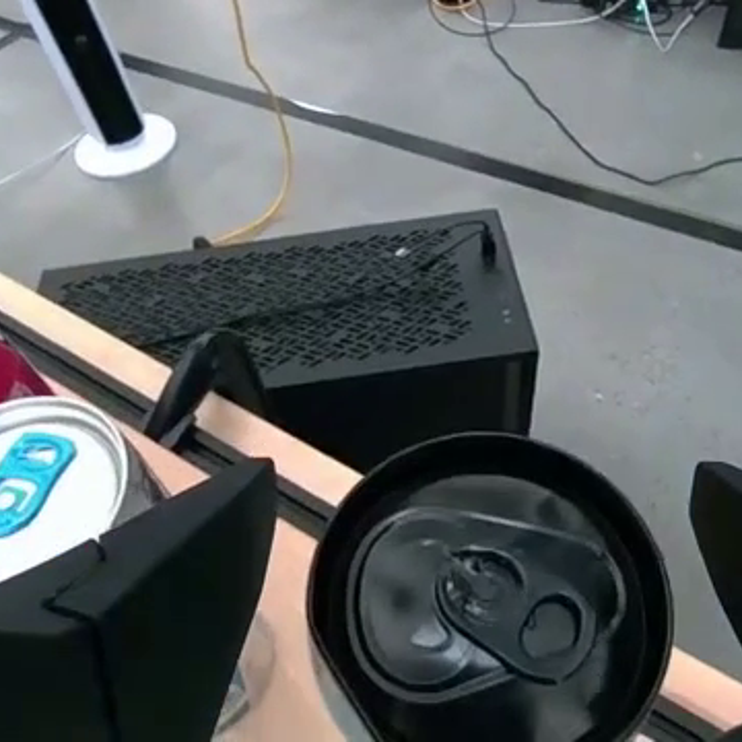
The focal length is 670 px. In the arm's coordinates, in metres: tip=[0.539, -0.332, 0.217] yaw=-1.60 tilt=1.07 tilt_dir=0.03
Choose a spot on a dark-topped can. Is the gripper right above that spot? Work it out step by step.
Dark-topped can: pixel (493, 588)
Where the gripper would land: (493, 495)
Offset right in the picture ≈ -0.001 m
Offset up in the picture ≈ -0.015 m
Picture right, in the arm's axes = (cos(yaw), sin(yaw)) = (cos(-1.60), sin(-1.60)) = (-0.029, -1.000)
Picture up, in the arm's axes = (-sin(yaw), cos(yaw)) = (1.000, -0.029)
Move = offset right * picture right + offset up * picture up = -0.001 * (-0.029, -1.000) + (-0.015) * (1.000, -0.029) = (-0.015, 0.001) m
Target = tip + move = (0.539, -0.332) + (-0.015, 0.001) = (0.524, -0.331) m
Distance to move = sqrt((-0.015)^2 + 0.001^2) = 0.015 m
Lined up (within 0.02 m)? 0.015 < 0.02, so yes
